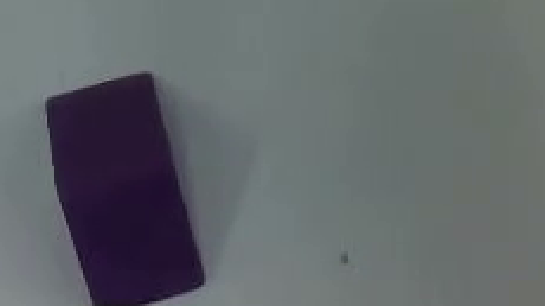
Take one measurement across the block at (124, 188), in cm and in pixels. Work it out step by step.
Actual size ≈ 5.9 cm
Endpoints: (95, 83), (157, 302)
Size in pixels = √((157 − 95)² + (302 − 83)²) = 228 px
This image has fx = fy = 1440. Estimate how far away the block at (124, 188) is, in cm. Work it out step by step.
Distance = focal length × actual size ÷ size in pixels = 1440 × 5.9 ÷ 228 = 37.3 cm
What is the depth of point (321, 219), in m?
0.373
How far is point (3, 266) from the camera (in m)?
0.372
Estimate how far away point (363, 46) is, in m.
0.385
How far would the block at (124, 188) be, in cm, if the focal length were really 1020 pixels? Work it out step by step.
Distance = focal length × actual size ÷ size in pixels = 1020 × 5.9 ÷ 228 = 26.4 cm
